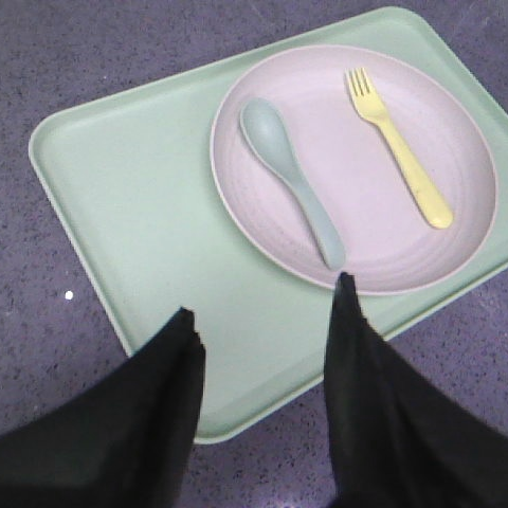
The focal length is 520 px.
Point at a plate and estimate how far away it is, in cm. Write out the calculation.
Location: (396, 254)
Edge pixels: (211, 143), (496, 195)
Span in the image = √((496 - 211)² + (195 - 143)²) = 290 px
True span ≈ 22.9 cm
Depth = focal length × true span / span in the image = 520 × 22.9 / 290 = 41.1 cm
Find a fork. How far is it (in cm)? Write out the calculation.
Location: (367, 103)
Edge pixels: (349, 71), (445, 227)
Span in the image = √((445 - 349)² + (227 - 71)²) = 183 px
True span ≈ 16.5 cm
Depth = focal length × true span / span in the image = 520 × 16.5 / 183 = 46.9 cm
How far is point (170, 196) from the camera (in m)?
0.388
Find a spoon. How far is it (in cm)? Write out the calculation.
Location: (261, 124)
Edge pixels: (249, 100), (334, 270)
Span in the image = √((334 - 249)² + (270 - 100)²) = 190 px
True span ≈ 15.5 cm
Depth = focal length × true span / span in the image = 520 × 15.5 / 190 = 42.4 cm
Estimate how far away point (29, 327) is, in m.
0.332
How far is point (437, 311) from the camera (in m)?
0.389
